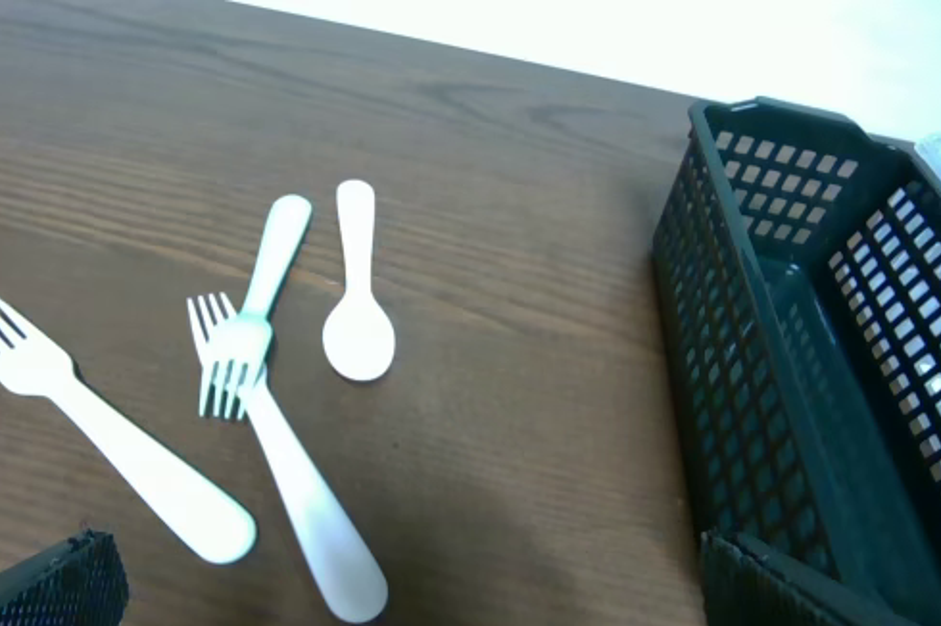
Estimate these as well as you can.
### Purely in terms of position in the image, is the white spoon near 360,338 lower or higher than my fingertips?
higher

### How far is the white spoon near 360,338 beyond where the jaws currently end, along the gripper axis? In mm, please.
about 194 millimeters

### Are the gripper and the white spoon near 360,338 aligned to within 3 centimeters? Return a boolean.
false

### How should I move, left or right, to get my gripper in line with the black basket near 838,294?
right

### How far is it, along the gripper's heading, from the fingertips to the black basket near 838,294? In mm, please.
about 264 millimeters

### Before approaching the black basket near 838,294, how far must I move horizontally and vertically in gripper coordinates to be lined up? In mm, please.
right: 250 millimeters / down: 58 millimeters

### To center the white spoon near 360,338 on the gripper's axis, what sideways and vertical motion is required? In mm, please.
left: 21 millimeters / down: 53 millimeters

